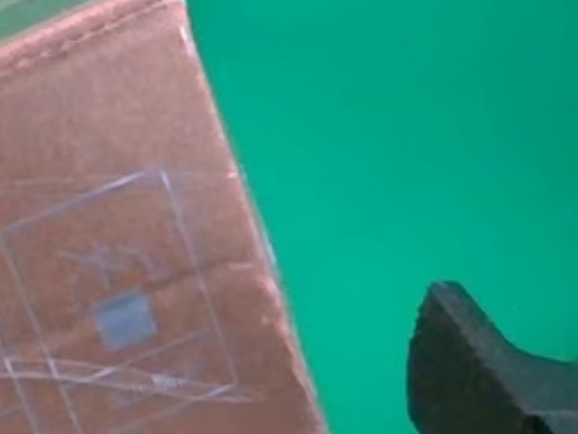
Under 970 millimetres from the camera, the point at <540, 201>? yes
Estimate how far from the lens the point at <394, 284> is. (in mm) 453
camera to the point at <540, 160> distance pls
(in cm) 46.4
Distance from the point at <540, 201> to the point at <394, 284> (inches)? 2.9
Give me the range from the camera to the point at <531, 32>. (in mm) 444
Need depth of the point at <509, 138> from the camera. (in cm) 45.5
